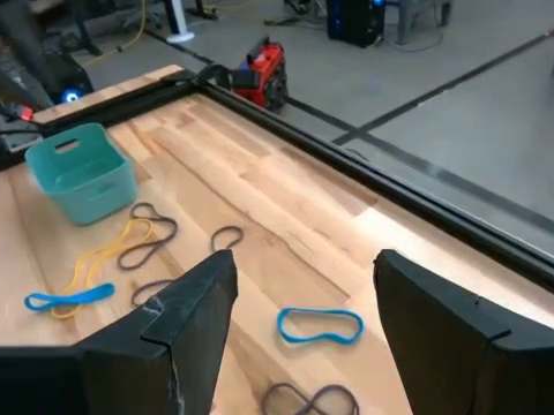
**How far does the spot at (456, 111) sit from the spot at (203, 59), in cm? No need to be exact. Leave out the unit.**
217

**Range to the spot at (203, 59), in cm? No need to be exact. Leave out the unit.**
333

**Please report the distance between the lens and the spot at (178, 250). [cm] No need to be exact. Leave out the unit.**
40

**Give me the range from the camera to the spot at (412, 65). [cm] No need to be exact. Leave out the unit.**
284

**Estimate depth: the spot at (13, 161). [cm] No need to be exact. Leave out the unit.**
58

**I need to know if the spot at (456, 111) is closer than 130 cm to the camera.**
No

